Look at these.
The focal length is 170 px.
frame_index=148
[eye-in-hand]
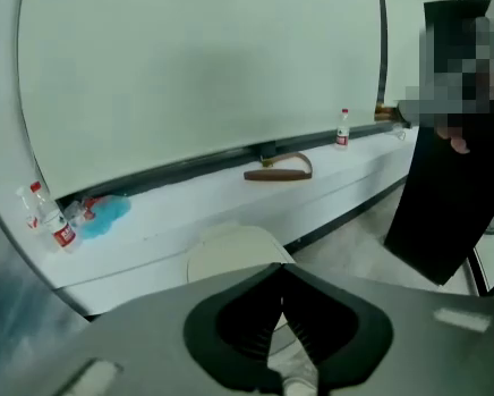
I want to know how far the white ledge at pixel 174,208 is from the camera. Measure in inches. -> Around 22.1 inches.
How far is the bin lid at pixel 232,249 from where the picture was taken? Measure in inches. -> About 14.6 inches.
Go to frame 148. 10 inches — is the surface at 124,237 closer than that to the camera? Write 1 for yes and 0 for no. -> 0
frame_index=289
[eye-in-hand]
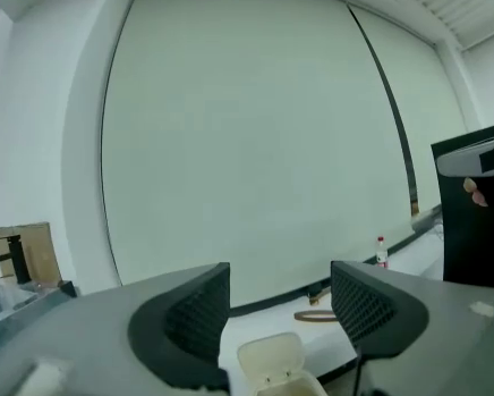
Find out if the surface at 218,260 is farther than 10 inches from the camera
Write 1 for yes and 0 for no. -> 1
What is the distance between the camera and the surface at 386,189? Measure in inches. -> It's 31.9 inches away.
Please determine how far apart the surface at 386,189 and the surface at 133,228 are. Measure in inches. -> I get 52.1 inches.
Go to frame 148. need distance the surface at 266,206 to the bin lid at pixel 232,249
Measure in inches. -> They're about 9.0 inches apart.
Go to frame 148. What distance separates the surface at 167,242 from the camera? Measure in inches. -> It's about 19.3 inches away.
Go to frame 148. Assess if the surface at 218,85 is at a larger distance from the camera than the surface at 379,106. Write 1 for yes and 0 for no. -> 0
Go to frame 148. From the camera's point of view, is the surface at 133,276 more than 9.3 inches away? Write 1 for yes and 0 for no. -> 1
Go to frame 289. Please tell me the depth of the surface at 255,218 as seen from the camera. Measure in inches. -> That's 28.8 inches.
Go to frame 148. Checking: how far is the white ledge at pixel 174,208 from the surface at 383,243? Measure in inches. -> 37.5 inches
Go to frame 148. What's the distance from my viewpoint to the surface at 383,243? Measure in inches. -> Approximately 27.2 inches.
